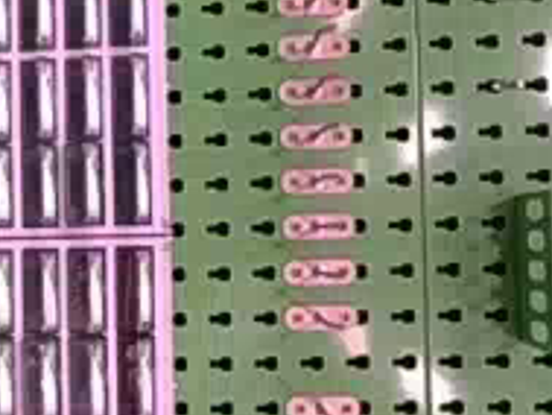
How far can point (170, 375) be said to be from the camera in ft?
2.210

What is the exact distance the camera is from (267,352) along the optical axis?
27.72 inches

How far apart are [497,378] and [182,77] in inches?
18.74

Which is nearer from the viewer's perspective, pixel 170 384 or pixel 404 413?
pixel 170 384

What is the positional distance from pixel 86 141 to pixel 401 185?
371mm

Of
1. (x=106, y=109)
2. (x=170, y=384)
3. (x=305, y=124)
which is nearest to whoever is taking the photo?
(x=106, y=109)

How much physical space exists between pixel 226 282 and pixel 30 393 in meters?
0.253

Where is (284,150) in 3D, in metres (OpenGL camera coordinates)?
(0.007, 0.063, -0.718)

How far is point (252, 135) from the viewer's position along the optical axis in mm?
717

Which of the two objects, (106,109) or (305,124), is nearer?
(106,109)

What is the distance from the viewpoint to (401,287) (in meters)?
0.725

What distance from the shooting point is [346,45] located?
73.0cm

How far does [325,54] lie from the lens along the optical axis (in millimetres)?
728

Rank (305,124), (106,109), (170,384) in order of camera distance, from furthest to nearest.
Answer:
(305,124) > (170,384) > (106,109)

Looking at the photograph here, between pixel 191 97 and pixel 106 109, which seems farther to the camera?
pixel 191 97

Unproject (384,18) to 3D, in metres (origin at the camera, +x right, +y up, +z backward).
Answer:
(0.115, 0.208, -0.737)

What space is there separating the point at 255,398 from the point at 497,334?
0.887ft

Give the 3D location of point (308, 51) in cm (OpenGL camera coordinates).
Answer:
(3.2, 17.4, -72.6)

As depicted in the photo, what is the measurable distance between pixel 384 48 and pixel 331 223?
208 mm

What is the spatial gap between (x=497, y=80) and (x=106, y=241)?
470 mm

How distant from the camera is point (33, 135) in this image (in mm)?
542

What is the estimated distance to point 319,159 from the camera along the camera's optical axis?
72.2cm

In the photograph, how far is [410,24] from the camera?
0.740m
